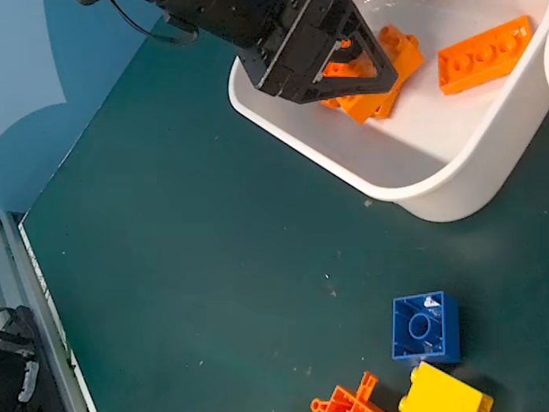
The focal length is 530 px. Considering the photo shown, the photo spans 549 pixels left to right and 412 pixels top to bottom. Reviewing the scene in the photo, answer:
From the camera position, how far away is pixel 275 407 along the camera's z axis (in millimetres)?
355

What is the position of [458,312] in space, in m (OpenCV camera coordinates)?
(0.106, 0.056, 0.291)

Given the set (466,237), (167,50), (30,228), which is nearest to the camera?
(466,237)

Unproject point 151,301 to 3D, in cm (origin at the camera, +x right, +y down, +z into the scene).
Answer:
(-10.3, 7.7, 49.8)

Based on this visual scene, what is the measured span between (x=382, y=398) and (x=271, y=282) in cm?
12.5

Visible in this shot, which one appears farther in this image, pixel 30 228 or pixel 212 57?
pixel 30 228

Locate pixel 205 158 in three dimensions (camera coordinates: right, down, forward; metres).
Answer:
(-0.061, -0.045, 0.532)

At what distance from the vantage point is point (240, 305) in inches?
16.32

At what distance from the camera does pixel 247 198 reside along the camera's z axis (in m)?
0.460

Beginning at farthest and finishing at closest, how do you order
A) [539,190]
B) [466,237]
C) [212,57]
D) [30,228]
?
[30,228] > [212,57] > [466,237] > [539,190]

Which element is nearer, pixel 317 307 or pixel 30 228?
pixel 317 307

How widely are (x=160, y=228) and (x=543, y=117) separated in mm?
367

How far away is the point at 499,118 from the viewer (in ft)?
0.825

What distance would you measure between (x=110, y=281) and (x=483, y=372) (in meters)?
0.391

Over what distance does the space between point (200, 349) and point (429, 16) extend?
0.979 feet

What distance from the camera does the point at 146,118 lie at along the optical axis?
648 mm

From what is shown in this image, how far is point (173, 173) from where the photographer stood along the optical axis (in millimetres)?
560

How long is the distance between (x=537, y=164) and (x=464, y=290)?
82 mm

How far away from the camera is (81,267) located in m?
0.609

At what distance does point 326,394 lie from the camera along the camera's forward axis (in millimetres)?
332

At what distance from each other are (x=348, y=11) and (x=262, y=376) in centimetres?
23.1

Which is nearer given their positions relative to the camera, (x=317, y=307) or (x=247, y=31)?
(x=247, y=31)

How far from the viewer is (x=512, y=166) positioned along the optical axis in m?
0.288
